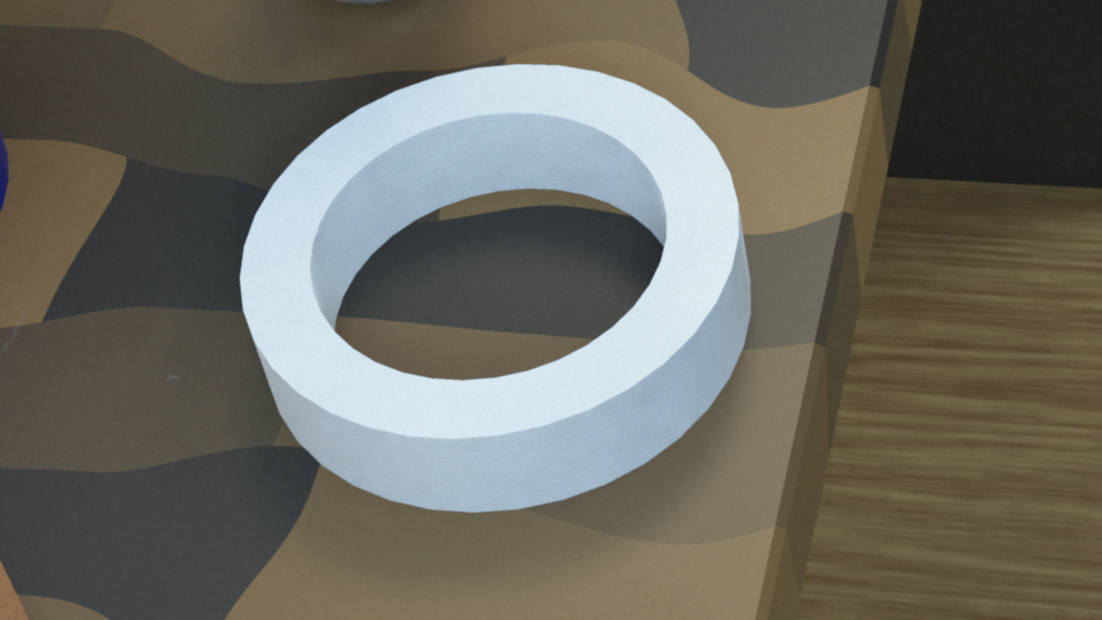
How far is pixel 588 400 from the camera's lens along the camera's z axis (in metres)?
0.594

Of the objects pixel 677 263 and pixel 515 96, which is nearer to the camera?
pixel 677 263

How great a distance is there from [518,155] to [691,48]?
0.184 feet

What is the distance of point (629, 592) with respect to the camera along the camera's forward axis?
1.940 feet

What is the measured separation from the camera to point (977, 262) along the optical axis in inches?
60.37

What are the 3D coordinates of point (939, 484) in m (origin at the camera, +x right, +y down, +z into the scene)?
(0.187, 0.084, 1.443)

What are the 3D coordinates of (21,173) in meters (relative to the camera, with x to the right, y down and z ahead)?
(-0.124, -0.032, 0.699)

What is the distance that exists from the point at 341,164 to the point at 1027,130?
93.2 centimetres

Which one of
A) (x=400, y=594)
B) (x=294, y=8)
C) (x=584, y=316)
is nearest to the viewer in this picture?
(x=400, y=594)

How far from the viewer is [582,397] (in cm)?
59.5

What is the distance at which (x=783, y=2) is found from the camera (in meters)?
0.697

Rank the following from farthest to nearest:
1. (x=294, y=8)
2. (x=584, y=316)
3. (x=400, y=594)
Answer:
(x=294, y=8)
(x=584, y=316)
(x=400, y=594)

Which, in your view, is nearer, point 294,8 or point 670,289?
point 670,289

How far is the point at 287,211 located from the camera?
2.108ft

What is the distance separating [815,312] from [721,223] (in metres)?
0.030

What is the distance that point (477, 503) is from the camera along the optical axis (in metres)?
0.608

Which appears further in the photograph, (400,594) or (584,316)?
(584,316)

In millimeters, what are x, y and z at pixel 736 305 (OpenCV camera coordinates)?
(38, -1, 619)

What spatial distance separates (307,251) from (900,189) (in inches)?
38.26

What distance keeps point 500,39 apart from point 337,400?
0.133 m

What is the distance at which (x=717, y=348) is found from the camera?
61.4 centimetres

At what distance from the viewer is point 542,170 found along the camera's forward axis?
2.180 ft

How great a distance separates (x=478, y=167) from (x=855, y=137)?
84 mm
